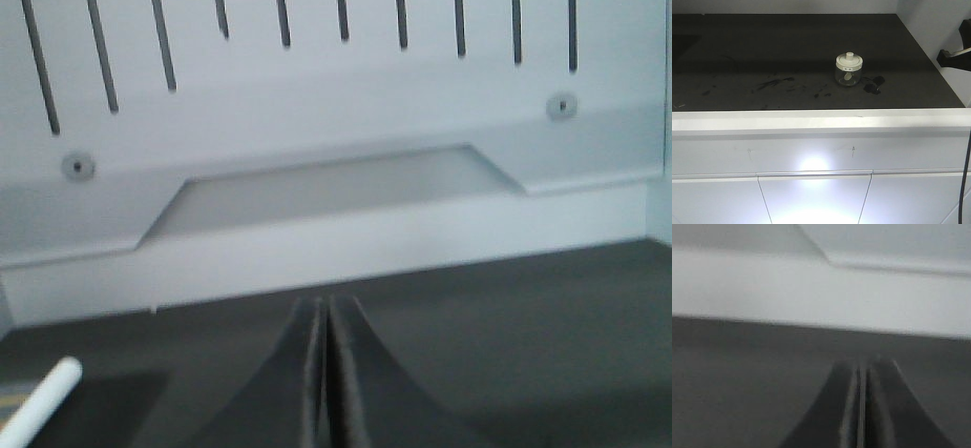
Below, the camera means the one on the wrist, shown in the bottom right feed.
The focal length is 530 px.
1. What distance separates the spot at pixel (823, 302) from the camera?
95.7cm
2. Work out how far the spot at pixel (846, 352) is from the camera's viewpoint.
87.0cm
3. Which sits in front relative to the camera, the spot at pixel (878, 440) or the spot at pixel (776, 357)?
the spot at pixel (878, 440)
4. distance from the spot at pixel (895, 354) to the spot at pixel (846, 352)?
8.0cm
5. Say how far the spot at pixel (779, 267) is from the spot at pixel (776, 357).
18.1cm
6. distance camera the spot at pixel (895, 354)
86.3cm
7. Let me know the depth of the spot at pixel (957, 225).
83.8cm
